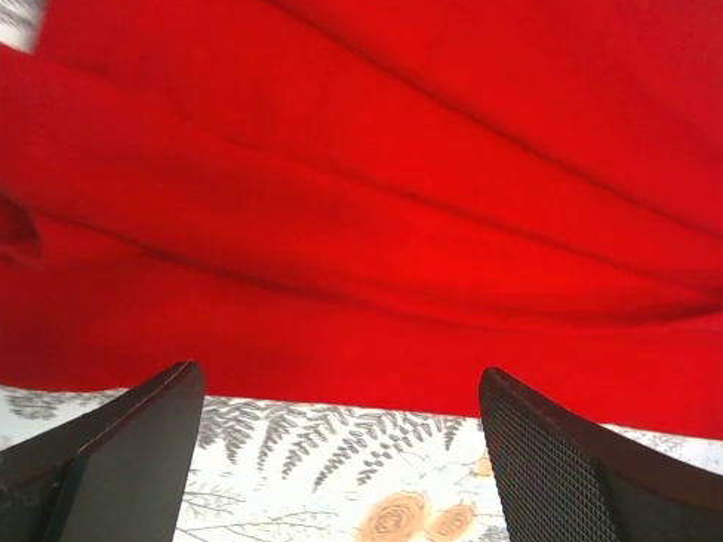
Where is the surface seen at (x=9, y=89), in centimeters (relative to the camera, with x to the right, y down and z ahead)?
(-7.6, -3.9, 12.3)

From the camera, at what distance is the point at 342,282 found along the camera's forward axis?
0.636ft

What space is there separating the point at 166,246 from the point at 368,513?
0.166 meters

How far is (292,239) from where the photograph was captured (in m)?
0.176

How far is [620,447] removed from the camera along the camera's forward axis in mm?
90

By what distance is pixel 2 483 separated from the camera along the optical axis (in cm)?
6.9

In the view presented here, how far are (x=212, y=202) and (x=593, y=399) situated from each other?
0.734ft

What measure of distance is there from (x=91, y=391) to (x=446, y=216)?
5.14 inches

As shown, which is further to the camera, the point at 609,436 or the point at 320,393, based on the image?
the point at 320,393

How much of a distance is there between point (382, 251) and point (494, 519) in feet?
0.617

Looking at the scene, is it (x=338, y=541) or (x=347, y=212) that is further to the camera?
(x=338, y=541)

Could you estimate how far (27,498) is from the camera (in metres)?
0.066

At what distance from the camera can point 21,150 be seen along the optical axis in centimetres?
12.7

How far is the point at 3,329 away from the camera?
0.142m

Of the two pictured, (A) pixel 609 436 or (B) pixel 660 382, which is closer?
(A) pixel 609 436

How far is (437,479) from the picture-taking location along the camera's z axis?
0.270 meters

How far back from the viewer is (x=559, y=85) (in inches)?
7.90

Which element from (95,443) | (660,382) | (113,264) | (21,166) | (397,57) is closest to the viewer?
(95,443)

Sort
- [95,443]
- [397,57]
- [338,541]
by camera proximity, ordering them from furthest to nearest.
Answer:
[338,541] > [397,57] > [95,443]

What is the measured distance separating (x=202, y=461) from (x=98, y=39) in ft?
0.460

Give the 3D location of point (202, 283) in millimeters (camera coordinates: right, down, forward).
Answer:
(-47, 4, 170)

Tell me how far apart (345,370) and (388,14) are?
0.393ft

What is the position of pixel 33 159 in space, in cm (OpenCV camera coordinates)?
(-7.4, -2.5, 12.9)
